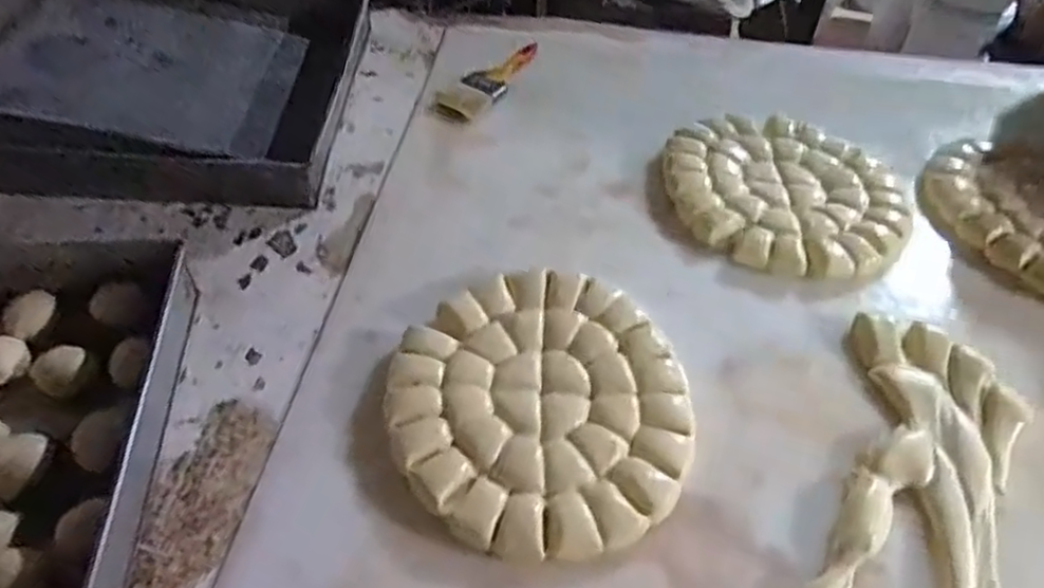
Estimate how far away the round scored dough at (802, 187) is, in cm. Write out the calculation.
Edge pixels: (661, 156), (910, 235)
True size ≈ 31.0 cm
Size in the image = √((910 − 661)² + (235 − 156)²) = 261 px
Focal length ≈ 700 px
Distance from the camera = focal length × true size / size in the image = 700 × 31.0 / 261 = 83.1 cm
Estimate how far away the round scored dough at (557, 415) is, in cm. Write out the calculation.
Edge pixels: (381, 411), (693, 411)
True size ≈ 27.7 cm
Size in the image = 693 − 381 = 312 px
Distance from the camera = focal length × true size / size in the image = 700 × 27.7 / 312 = 62.1 cm
